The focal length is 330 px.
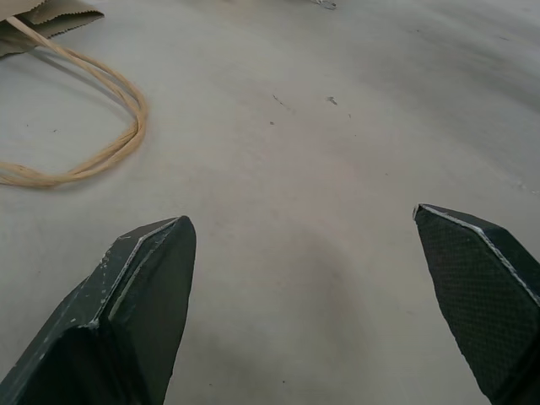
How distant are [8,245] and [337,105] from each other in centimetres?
17.2

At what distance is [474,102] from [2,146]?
0.280 metres

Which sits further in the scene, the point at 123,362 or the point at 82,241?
the point at 82,241

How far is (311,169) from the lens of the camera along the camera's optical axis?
0.160 meters

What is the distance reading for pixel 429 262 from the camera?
0.312ft

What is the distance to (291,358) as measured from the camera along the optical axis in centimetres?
10.4

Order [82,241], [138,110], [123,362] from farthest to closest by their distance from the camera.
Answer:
[138,110] > [82,241] > [123,362]

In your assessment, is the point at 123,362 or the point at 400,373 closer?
the point at 123,362

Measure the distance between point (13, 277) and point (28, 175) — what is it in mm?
42

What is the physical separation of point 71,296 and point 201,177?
3.43 inches

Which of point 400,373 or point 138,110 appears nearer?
point 400,373

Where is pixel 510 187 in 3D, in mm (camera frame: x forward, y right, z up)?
(185, 134, 8)

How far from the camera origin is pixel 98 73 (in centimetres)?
16.9

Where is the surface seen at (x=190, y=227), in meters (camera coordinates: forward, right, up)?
(0.101, -0.024, -0.008)

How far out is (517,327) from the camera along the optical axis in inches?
2.35

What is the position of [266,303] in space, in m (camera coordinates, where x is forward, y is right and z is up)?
(0.114, -0.002, -0.035)

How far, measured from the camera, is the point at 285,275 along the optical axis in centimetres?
12.2

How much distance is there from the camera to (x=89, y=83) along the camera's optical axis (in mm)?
165

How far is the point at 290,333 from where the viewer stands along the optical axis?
0.358 ft

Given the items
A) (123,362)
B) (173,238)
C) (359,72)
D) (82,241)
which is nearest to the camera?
(123,362)

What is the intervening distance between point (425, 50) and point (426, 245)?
24.7cm

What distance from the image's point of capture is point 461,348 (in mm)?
78

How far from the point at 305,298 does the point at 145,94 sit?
0.128 metres
